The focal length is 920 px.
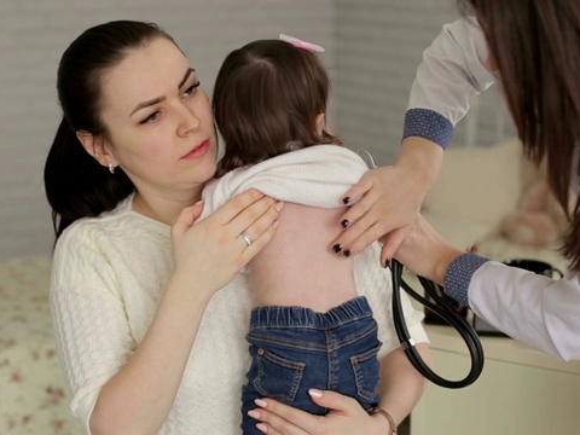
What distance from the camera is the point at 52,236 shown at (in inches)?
155

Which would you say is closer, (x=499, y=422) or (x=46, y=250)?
(x=499, y=422)

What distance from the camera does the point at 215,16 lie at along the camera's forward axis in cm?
405

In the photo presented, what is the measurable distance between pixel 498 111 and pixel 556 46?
2.25 m

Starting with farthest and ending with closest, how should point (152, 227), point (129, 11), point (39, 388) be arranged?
point (129, 11) > point (39, 388) > point (152, 227)

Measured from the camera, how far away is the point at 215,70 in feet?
13.4

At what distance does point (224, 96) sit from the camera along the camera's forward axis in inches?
53.4

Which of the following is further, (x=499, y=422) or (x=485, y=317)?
(x=499, y=422)

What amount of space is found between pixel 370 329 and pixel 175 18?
2858mm

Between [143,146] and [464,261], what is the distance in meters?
0.51

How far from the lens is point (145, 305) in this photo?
142 cm

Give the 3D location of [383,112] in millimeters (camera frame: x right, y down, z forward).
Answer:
(402, -448, 3952)

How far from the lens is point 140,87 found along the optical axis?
1.38 metres

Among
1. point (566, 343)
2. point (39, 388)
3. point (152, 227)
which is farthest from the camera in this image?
point (39, 388)

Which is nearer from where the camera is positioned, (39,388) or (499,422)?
(499,422)

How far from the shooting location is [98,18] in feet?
12.5

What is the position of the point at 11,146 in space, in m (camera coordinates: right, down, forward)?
(-1.12, -0.28, 3.75)

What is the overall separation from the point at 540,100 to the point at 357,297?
472mm

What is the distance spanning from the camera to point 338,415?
1.33m

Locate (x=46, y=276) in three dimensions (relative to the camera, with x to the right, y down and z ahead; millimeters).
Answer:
(-875, 211, 3360)

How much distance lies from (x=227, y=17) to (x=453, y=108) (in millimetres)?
2666

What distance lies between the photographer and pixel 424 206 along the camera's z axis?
9.65 ft

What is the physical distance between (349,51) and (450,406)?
2.20 meters
